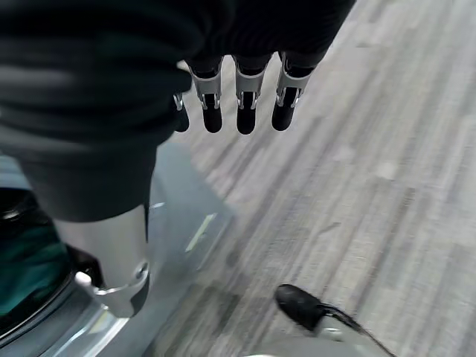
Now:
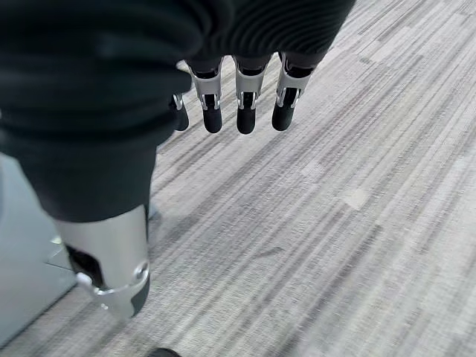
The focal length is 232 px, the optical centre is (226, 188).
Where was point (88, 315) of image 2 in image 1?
[211, 293]
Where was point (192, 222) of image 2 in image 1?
[260, 216]
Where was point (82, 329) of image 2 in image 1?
[211, 301]
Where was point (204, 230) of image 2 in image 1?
[272, 222]
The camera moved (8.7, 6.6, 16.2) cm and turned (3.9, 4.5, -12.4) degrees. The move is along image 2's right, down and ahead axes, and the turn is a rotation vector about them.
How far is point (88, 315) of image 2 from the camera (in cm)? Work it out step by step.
Same point in image 1: (211, 293)
Lens distortion: small
Without the rotation = (211, 293) rotated by (-3.9, -4.5, 12.4) degrees = (167, 306)
Shift in x = 167 - 88 = 79 px
Pixels from centre = 167 - 226 = -59 px
Depth = (focal length * move right - pixels from centre * move ahead) / shift = (232 * 8.7 - (-59) * 16.2) / 79 = (2018.4 - (-955.8)) / 79 = 2974.2 / 79 = 37.6 cm
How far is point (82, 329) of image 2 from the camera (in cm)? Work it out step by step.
Same point in image 1: (211, 301)
Lens distortion: small
Without the rotation = (211, 301) rotated by (-3.9, -4.5, 12.4) degrees = (165, 314)
Shift in x = 165 - 82 = 83 px
Pixels from centre = 165 - 226 = -61 px
Depth = (focal length * move right - pixels from centre * move ahead) / shift = (232 * 8.7 - (-61) * 16.2) / 83 = (2018.4 - (-988.2)) / 83 = 3006.6 / 83 = 36.2 cm
